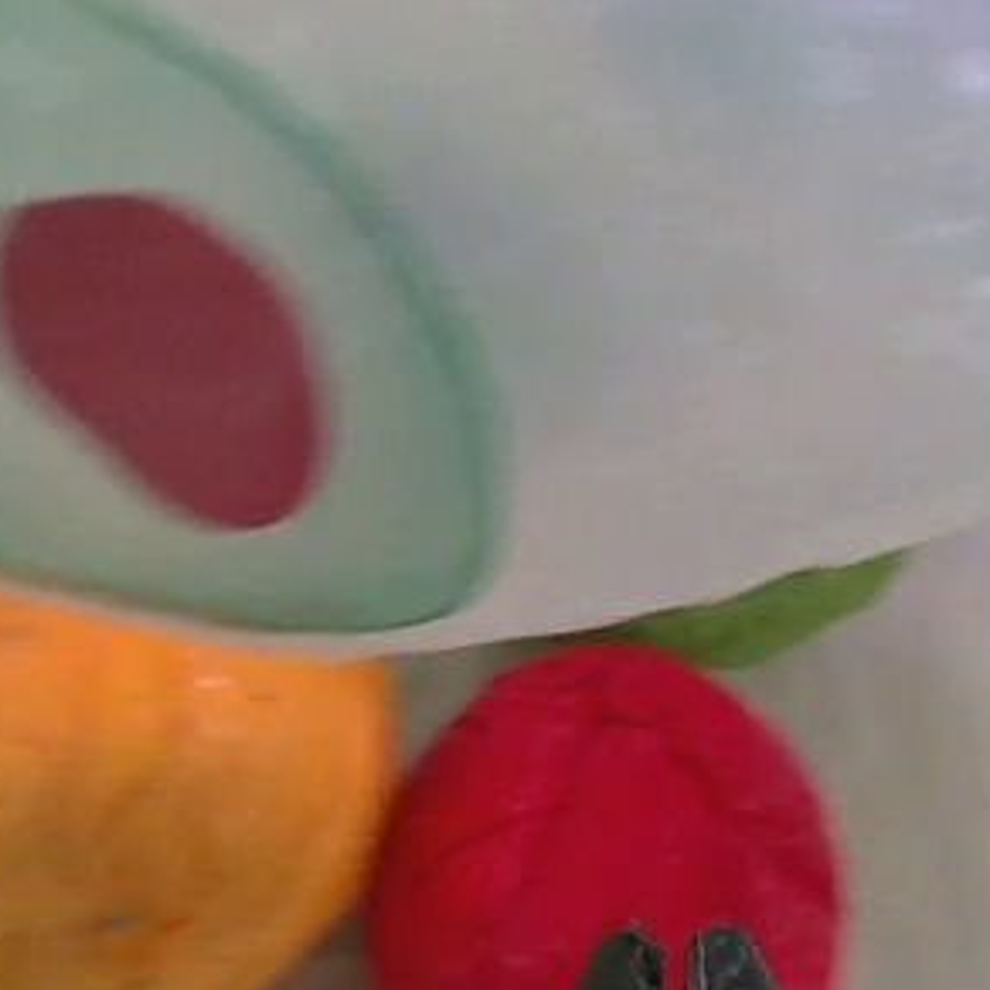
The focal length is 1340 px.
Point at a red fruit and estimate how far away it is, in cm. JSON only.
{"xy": [590, 831], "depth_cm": 16.0}
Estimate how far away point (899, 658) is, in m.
0.279
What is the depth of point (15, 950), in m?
0.142
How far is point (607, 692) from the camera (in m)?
0.173
